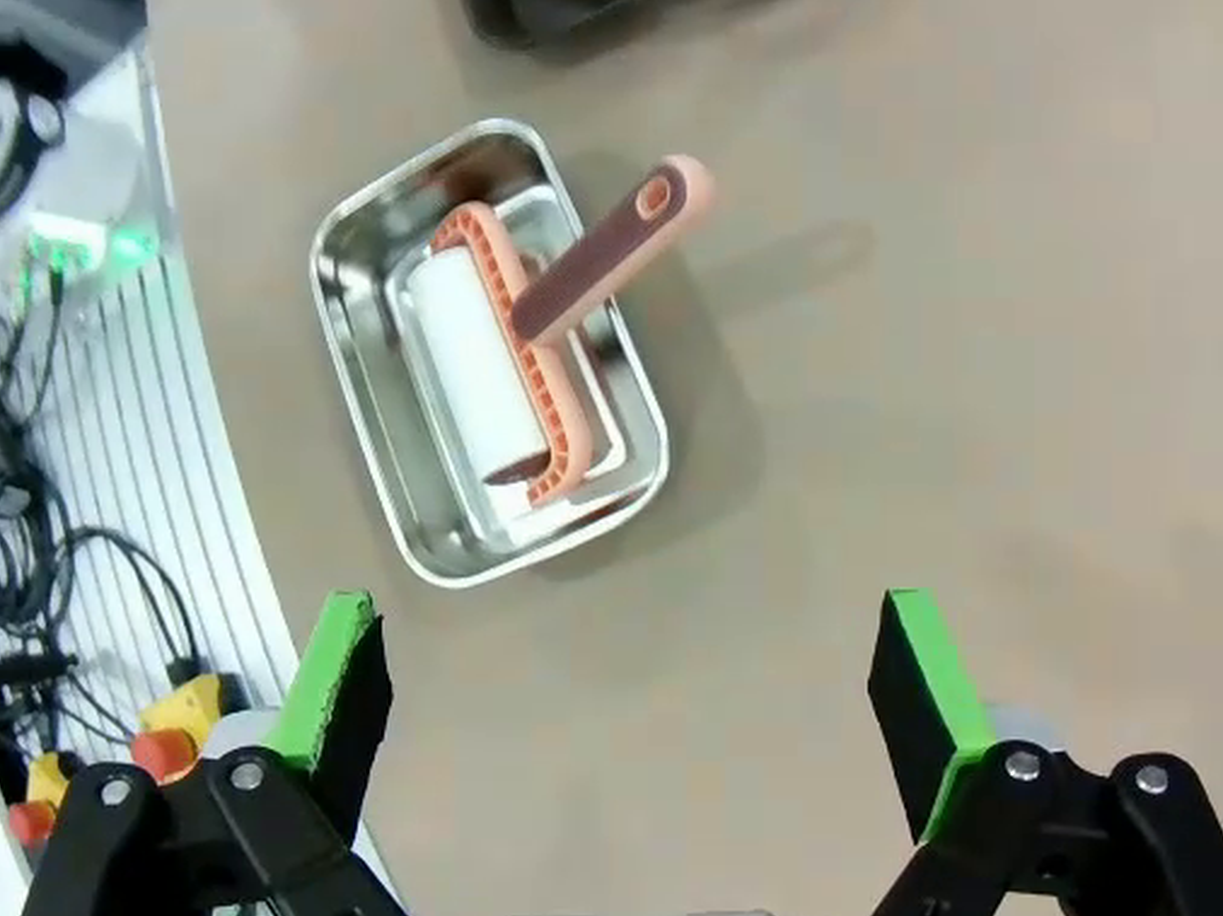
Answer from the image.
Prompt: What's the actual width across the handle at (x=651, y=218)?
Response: 0.9 inches.

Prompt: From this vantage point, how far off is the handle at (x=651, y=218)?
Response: 11.6 inches.

